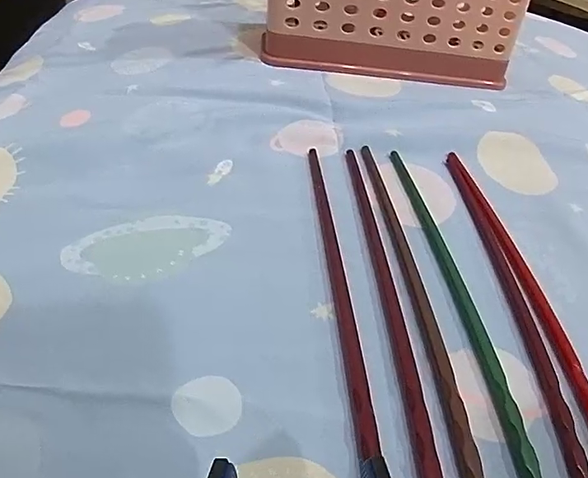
(1) Where along the depth axis is pixel x=56, y=147, counting from the camera? No need to be exact.
Solution: From the viewpoint of this photo, pixel x=56, y=147 is 267 millimeters away.
(2) Which one's nearer, pixel x=422, y=156 or pixel x=38, y=416?
Solution: When pixel x=422, y=156 and pixel x=38, y=416 are compared by distance to the camera, the closer is pixel x=38, y=416.
(3) depth from camera for pixel x=458, y=336
No need to be exact.
Solution: The camera's distance to pixel x=458, y=336 comes out to 195 millimeters.
